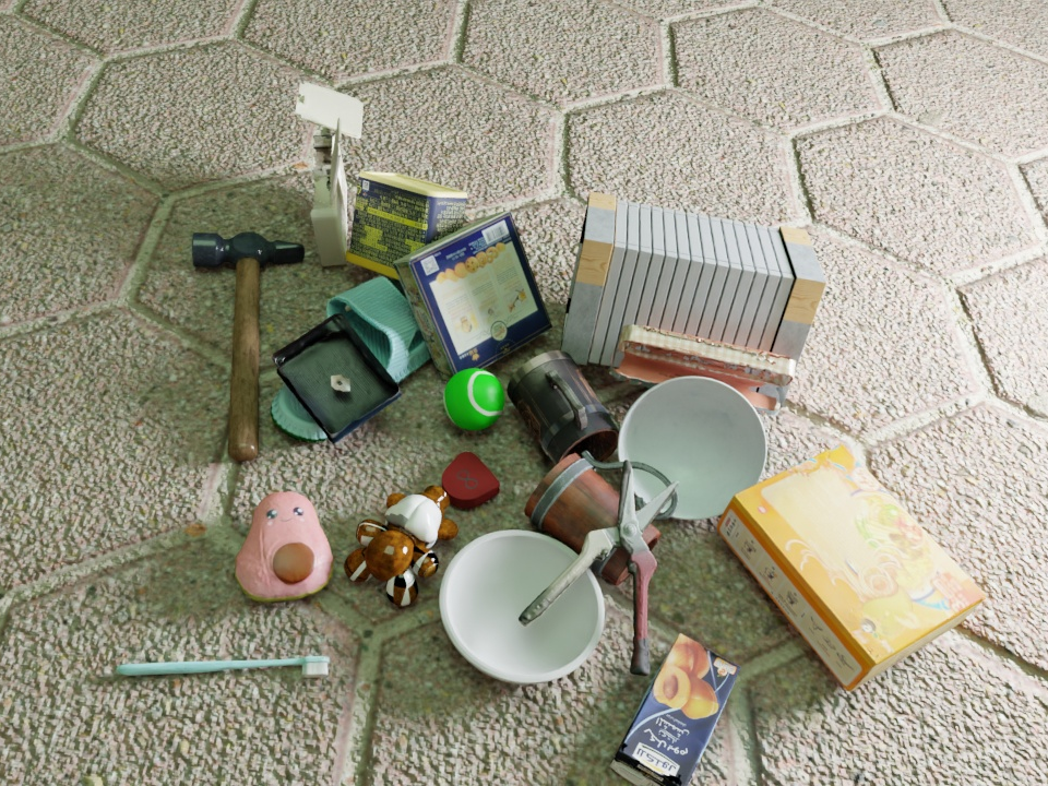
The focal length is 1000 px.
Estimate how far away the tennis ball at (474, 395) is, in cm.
105.4
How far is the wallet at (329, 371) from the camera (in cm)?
102.5
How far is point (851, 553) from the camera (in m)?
0.911
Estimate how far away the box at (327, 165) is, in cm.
117.6
